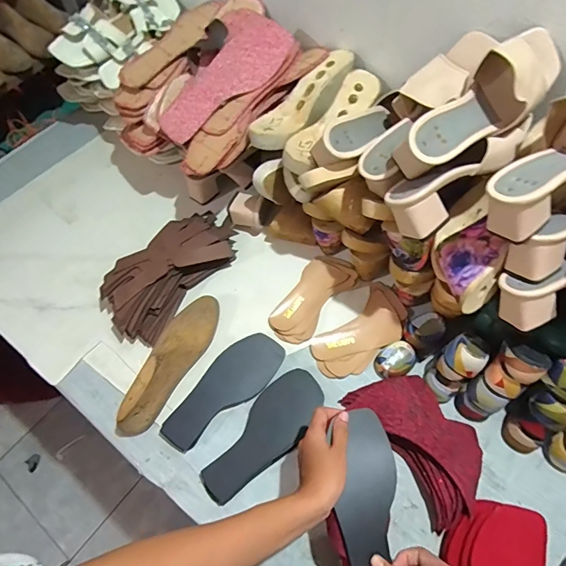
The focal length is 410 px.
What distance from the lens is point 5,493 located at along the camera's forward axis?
125.0cm

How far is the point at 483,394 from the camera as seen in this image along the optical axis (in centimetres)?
57.0

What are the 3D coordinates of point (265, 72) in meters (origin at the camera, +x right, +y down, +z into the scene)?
(-0.029, -0.348, 0.668)

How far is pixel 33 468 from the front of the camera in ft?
4.171

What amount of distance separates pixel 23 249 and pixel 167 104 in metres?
0.373

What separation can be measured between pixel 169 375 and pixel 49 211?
1.415 ft

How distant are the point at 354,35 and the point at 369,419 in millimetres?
601

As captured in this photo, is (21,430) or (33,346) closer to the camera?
(33,346)

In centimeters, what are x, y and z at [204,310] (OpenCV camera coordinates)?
(-12.8, 4.5, 66.3)

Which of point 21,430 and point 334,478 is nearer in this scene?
point 334,478

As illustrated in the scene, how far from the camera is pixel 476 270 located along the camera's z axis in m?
0.488

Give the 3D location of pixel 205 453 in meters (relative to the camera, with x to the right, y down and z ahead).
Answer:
(-0.113, 0.250, 0.594)

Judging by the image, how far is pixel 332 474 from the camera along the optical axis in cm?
45.0

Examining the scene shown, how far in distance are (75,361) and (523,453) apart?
0.702 metres

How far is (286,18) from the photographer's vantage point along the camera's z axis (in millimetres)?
705

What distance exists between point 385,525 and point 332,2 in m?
0.785

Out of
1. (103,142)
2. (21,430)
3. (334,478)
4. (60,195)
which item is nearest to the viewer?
(334,478)

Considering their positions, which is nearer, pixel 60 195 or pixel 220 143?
pixel 220 143

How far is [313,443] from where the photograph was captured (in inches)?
18.66

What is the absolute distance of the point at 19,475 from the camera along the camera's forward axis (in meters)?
1.257

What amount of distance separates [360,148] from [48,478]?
1348mm

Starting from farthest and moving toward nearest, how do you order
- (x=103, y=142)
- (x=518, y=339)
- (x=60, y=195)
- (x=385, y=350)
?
1. (x=103, y=142)
2. (x=60, y=195)
3. (x=385, y=350)
4. (x=518, y=339)

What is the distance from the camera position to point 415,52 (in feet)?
1.996
